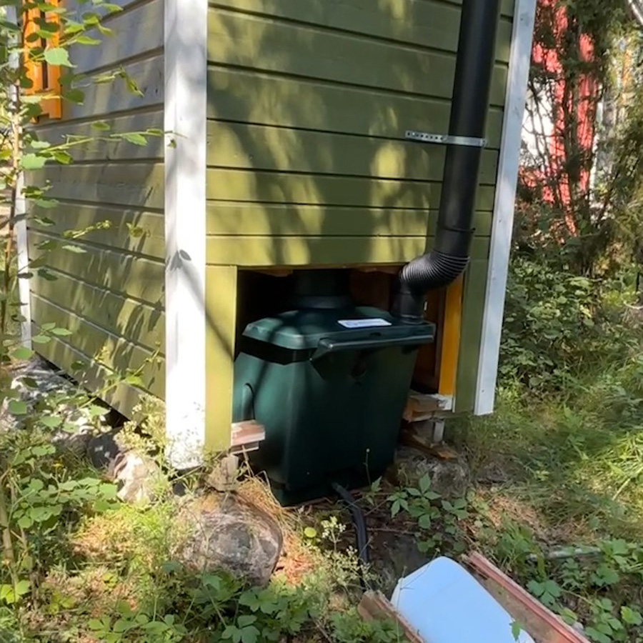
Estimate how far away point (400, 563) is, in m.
2.699
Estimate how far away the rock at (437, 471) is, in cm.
310.0
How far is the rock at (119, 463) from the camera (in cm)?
271.1
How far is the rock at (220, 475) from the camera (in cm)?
259.4
